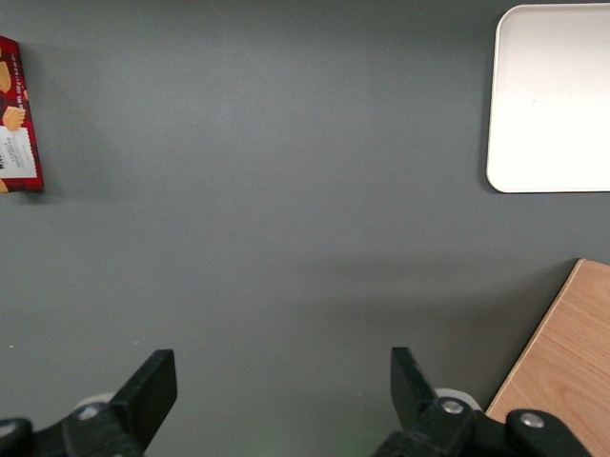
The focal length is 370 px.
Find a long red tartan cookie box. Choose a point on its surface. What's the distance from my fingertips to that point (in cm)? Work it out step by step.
Where the fingertips would meet: pixel (280, 351), depth ~ 16.3 cm
Long red tartan cookie box: pixel (20, 164), depth ~ 53.0 cm
Forward = object depth - fingertip depth = 53.0 - 16.3 = 36.7 cm
Right of the fingertips ~ -40.2 cm
Down from the fingertips ~ -15.2 cm
Straight-line distance = sqrt(forward**2 + right**2 + down**2) = sqrt(36.7**2 + (-40.2)**2 + (-15.2)**2) = 56.5 cm
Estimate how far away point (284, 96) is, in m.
0.55
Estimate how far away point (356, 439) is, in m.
0.65
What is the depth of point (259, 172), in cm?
56.5
